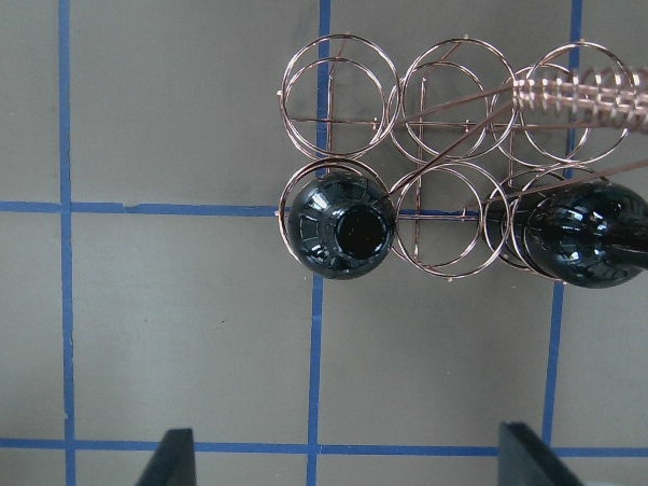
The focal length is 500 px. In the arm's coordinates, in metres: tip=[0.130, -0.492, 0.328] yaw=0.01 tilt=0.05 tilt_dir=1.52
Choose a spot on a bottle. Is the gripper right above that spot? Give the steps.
Bottle: pixel (340, 224)
Going straight down, the gripper lands at: (318, 296)
Gap right in the image: about 0.005 m
Gap up in the image: about 0.069 m
Image right, in the arm's axes = (cos(yaw), sin(yaw)) = (cos(0.01), sin(0.01)) = (1.000, 0.010)
Image up, in the arm's axes = (-sin(yaw), cos(yaw)) = (-0.010, 1.000)
Move = gap right * image right + gap up * image up = 0.005 * (1.000, 0.010) + 0.069 * (-0.010, 1.000) = (0.004, 0.069) m
New position = tip + move = (0.130, -0.492) + (0.004, 0.069) = (0.134, -0.423) m
Length of the move = sqrt(0.004^2 + 0.069^2) = 0.069 m
Lined up (within 0.02 m)? 0.069 >= 0.02, so no
